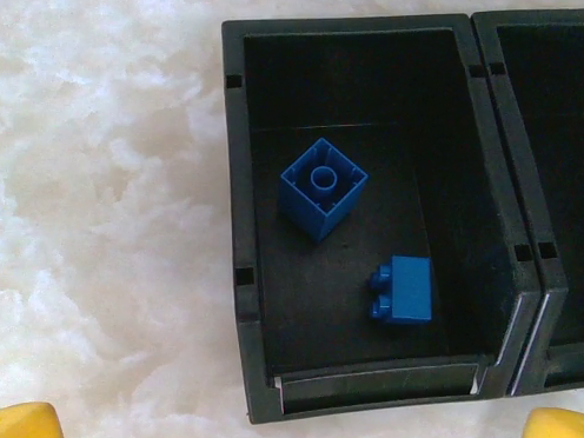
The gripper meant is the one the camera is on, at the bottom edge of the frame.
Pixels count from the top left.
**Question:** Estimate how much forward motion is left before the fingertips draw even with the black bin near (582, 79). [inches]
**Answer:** 8.5 in

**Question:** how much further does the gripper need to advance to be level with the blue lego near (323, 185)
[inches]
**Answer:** 6.5 in

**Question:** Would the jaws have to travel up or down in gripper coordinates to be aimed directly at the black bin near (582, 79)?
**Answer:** up

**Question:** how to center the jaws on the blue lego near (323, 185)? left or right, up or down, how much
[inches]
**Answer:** 0.6 in right and 0.0 in up

